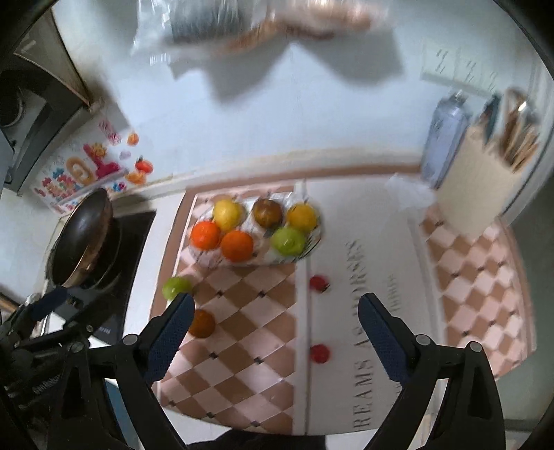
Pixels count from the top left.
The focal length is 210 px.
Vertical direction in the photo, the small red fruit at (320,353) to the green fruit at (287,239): up.
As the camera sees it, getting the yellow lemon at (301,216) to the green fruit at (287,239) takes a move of 0.024 m left, 0.039 m down and 0.020 m back.
